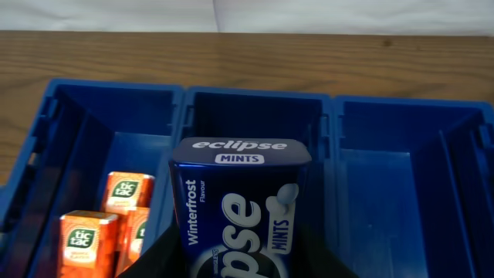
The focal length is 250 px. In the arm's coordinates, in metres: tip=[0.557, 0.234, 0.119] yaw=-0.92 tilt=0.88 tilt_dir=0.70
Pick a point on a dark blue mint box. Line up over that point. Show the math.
Dark blue mint box: pixel (240, 201)
Spot straight below the gripper: (246, 219)
Offset right in the picture ≈ 0.000 m
Offset up in the picture ≈ 0.001 m
Picture right, in the arm's axes = (cos(yaw), sin(yaw)) = (cos(-0.92), sin(-0.92)) = (0.606, -0.796)
Picture up, in the arm's axes = (-sin(yaw), cos(yaw)) = (0.796, 0.606)
Move = offset right · picture right + offset up · picture up = 0.000 · (0.606, -0.796) + 0.001 · (0.796, 0.606) = (0.001, 0.001) m
Target = tip + move = (0.557, 0.234) + (0.001, 0.001) = (0.558, 0.235) m
Distance to move = √(0.001² + 0.001²) = 0.001 m
Lined up before moving (within 0.02 m)? 0.001 < 0.02, so yes
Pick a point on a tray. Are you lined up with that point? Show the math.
Tray: pixel (401, 155)
Spot straight below the gripper: (246, 219)
Offset right in the picture ≈ 0.133 m
Offset up in the picture ≈ 0.068 m
Picture right, in the arm's axes = (cos(yaw), sin(yaw)) = (cos(-0.92), sin(-0.92)) = (0.606, -0.796)
Picture up, in the arm's axes = (-sin(yaw), cos(yaw)) = (0.796, 0.606)
Move = offset right · picture right + offset up · picture up = 0.133 · (0.606, -0.796) + 0.068 · (0.796, 0.606) = (0.135, -0.065) m
Target = tip + move = (0.557, 0.234) + (0.135, -0.065) = (0.692, 0.169) m
Distance to move = √(0.135² + (-0.065)²) = 0.150 m
Lined up (within 0.02 m)? 0.150 ≥ 0.02, so no
